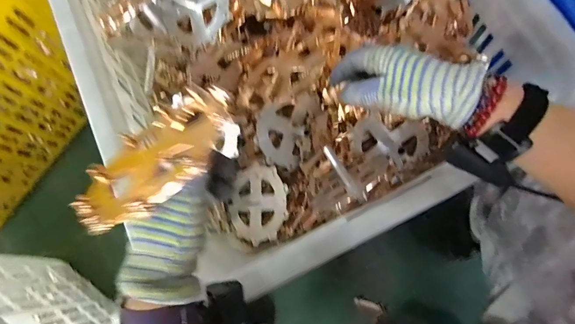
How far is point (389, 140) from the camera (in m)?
0.57
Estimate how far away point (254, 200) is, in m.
0.60
